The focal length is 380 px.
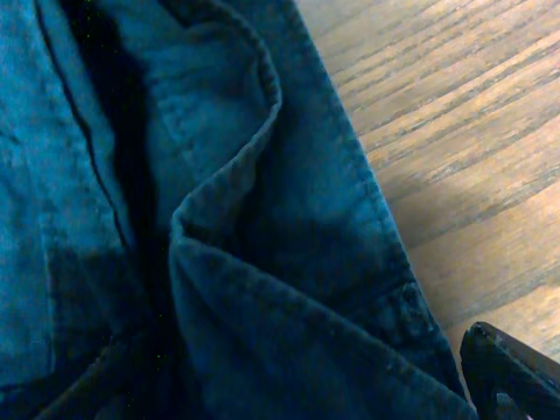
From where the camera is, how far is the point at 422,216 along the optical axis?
11.4 cm

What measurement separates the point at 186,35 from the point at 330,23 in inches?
2.00

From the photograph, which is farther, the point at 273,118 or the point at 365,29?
the point at 365,29

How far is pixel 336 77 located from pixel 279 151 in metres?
0.04

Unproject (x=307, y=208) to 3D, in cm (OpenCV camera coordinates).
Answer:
(0.8, -0.1, 10.9)

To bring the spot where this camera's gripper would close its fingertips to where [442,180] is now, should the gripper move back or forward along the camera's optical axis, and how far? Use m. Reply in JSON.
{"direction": "forward", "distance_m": 0.020}

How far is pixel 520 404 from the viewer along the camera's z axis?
0.223ft

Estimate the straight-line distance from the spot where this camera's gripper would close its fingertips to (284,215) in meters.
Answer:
0.04

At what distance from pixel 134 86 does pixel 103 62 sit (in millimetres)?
14

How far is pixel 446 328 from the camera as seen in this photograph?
0.10 metres

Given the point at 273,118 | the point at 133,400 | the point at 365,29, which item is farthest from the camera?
the point at 365,29

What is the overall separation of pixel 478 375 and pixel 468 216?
47 mm

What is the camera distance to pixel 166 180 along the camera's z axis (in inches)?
4.57

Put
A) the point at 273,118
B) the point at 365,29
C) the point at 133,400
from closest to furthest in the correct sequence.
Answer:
the point at 133,400, the point at 273,118, the point at 365,29

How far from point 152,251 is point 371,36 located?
0.10 meters

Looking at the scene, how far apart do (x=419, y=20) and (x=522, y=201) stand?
2.82 inches

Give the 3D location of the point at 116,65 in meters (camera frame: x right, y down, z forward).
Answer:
(-0.051, -0.046, 0.123)

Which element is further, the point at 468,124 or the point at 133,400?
the point at 468,124

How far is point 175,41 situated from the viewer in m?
0.12

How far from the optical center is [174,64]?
0.396 feet

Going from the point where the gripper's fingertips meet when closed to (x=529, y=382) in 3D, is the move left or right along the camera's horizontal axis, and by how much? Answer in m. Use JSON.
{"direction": "right", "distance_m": 0.039}

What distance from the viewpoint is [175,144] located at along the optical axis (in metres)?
0.12

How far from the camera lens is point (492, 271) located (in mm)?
107

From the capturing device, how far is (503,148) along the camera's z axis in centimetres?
11.4

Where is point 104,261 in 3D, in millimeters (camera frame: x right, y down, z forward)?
(-49, 14, 109)

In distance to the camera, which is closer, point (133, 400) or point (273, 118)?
point (133, 400)

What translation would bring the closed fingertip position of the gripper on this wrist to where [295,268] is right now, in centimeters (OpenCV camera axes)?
(-0.2, -1.7, 1.3)
